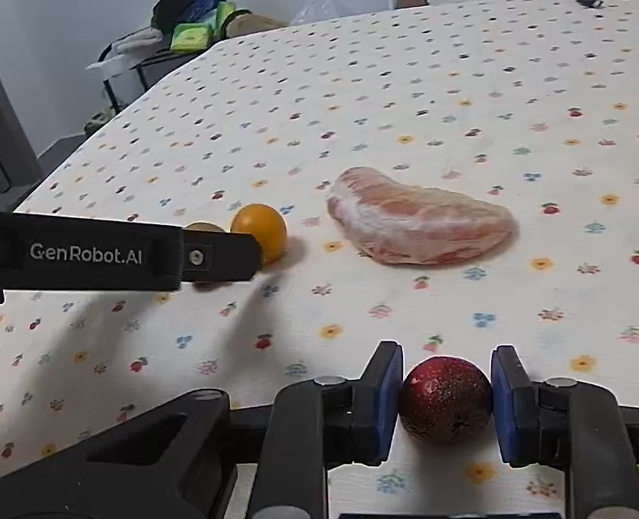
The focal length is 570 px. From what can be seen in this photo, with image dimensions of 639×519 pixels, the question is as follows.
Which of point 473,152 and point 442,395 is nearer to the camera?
point 442,395

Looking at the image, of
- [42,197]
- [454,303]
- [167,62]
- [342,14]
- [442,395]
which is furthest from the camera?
[167,62]

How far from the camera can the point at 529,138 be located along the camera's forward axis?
265 mm

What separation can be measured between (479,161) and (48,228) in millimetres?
196

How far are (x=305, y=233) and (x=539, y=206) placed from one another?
10.3cm

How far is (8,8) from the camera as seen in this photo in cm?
225.4

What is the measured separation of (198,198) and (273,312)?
0.12 meters

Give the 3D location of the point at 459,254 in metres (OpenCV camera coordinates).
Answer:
(0.052, -0.002, 0.209)

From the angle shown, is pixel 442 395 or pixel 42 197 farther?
pixel 42 197

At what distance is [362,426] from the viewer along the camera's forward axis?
0.10 meters

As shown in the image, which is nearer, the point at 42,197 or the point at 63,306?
the point at 63,306

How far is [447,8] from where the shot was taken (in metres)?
0.48

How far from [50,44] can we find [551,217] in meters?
2.66

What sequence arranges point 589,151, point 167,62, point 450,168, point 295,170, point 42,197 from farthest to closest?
point 167,62
point 42,197
point 295,170
point 450,168
point 589,151

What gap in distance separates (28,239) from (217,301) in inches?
4.41

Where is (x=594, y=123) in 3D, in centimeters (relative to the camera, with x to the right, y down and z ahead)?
(13.6, -6.8, 25.8)

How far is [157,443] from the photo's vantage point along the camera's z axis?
0.289 feet

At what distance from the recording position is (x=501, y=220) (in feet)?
0.68

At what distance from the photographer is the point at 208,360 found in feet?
0.70

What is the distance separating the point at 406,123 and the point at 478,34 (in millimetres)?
147

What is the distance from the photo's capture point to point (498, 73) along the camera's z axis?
0.34 m

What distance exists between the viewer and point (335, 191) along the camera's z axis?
249mm

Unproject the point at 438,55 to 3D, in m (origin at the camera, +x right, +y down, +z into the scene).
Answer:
(0.082, -0.147, 0.387)
